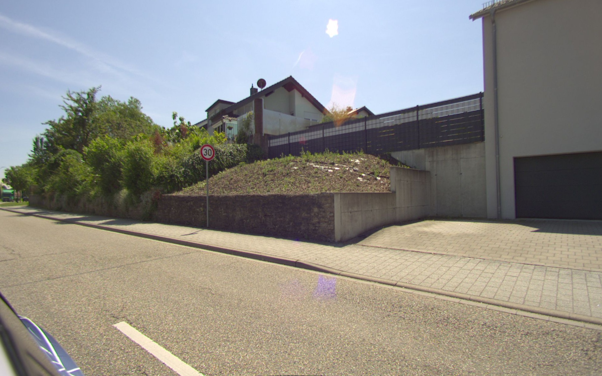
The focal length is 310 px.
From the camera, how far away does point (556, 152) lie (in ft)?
33.2

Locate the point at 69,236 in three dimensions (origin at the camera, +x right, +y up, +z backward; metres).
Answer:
(-7.88, -1.69, -10.88)

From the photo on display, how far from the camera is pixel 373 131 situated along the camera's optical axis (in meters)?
14.7

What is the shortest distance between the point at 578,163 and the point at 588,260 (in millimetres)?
6598

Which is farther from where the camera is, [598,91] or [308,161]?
[308,161]

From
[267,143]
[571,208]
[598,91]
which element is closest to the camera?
[598,91]

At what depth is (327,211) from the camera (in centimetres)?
810

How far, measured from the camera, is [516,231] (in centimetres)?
765

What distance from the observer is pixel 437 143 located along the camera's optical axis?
12790 millimetres

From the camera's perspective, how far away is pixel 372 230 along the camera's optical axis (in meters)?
8.83

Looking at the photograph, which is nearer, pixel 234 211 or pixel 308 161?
pixel 234 211

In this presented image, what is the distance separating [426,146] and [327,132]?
5.20 metres

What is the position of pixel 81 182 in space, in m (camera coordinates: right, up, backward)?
(-15.62, 0.34, -22.72)

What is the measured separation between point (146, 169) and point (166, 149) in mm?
3018

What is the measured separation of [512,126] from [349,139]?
6798 mm

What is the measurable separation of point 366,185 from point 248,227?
4.18 meters

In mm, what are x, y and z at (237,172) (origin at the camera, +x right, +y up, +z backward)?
(-2919, 692, -15413)

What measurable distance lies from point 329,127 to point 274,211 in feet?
27.2

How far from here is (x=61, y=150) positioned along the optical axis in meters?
32.2

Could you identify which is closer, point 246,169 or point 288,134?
point 246,169

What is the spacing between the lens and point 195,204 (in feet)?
40.4

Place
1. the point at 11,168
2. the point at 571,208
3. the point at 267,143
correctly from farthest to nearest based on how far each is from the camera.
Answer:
the point at 11,168 > the point at 267,143 > the point at 571,208

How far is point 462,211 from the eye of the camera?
1203 cm
